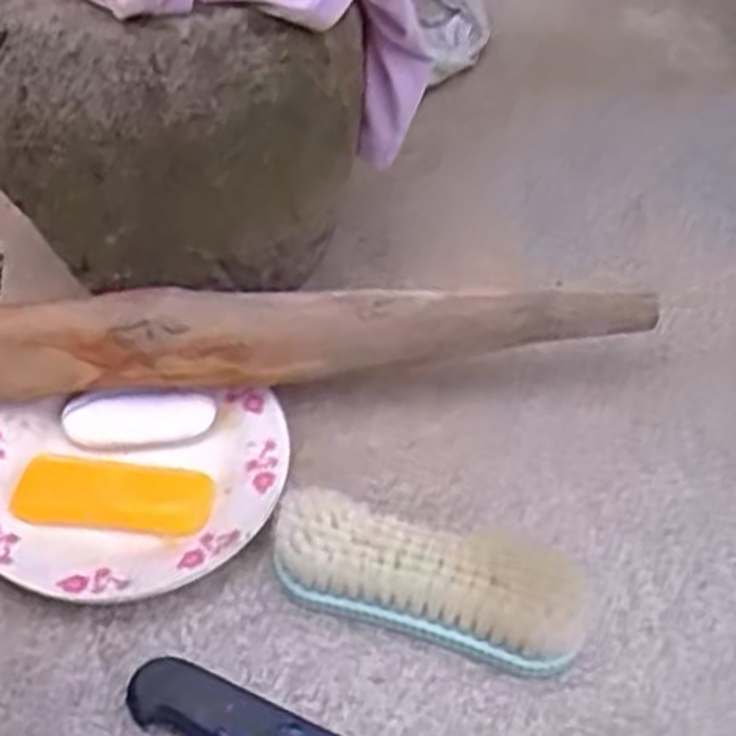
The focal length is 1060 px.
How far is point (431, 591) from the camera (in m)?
0.498
